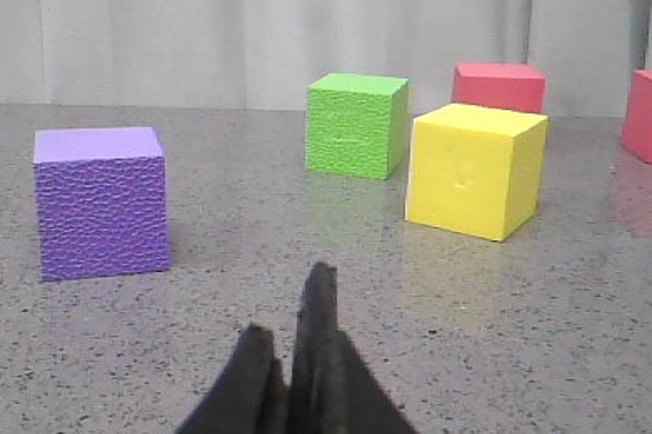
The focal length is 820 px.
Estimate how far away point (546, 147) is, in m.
0.66
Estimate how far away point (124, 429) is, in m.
0.28
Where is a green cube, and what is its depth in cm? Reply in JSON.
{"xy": [357, 127], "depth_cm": 56.1}
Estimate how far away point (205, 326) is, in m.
0.36
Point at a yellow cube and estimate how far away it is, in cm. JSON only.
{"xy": [477, 169], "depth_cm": 45.4}
